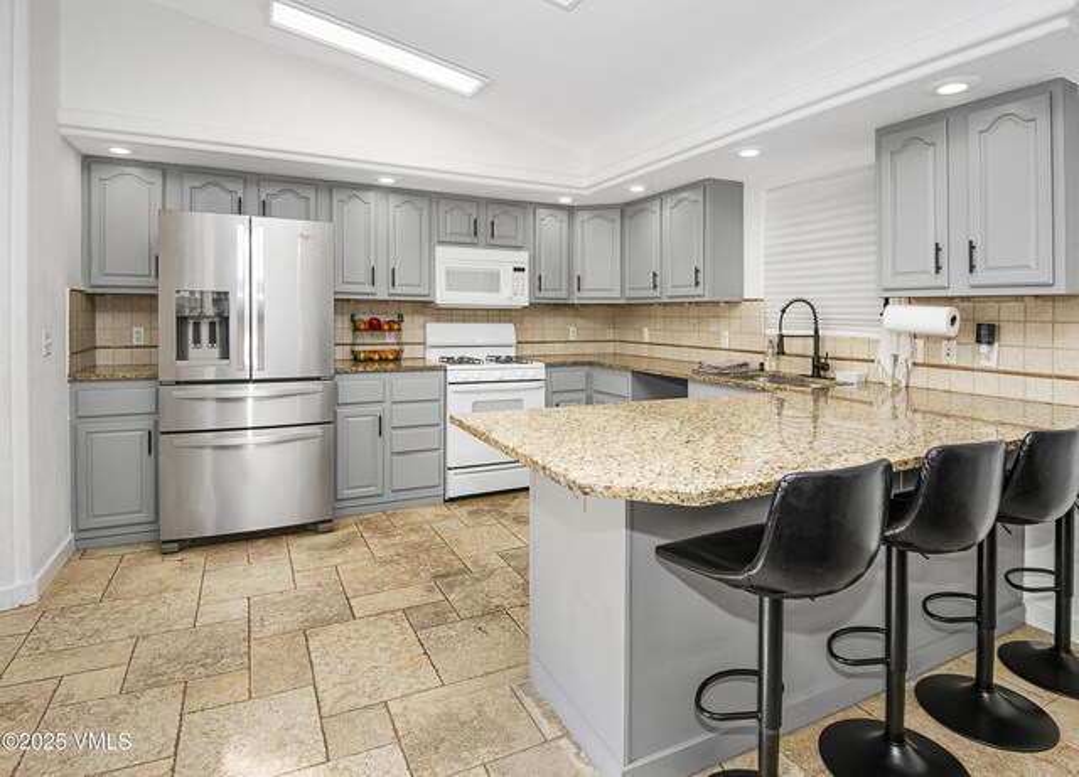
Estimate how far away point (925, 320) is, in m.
3.084
